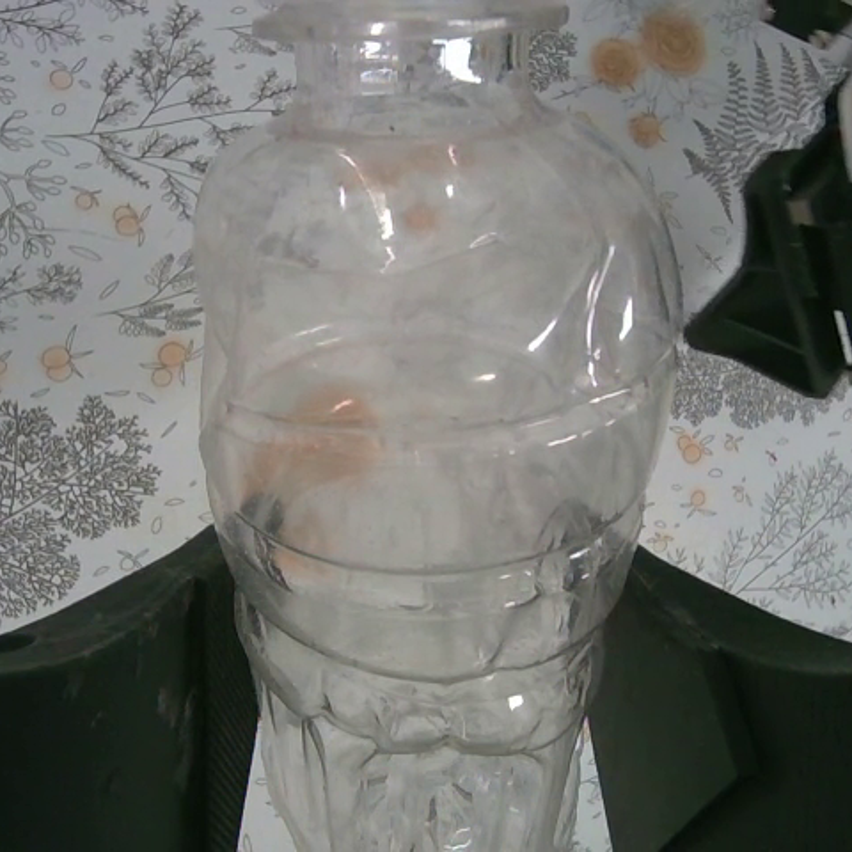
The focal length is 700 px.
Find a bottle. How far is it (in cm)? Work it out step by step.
Position in the image: (439, 270)
Endpoints: (203, 426), (662, 426)
Size in pixels = 662 - 203 = 459 px
Real size ~ 23.5 cm
Distance from the camera = focal length * real size / size in pixels = 700 * 23.5 / 459 = 35.8 cm
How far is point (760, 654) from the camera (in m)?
0.068
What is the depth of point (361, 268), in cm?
33.2
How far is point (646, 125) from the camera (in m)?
0.378
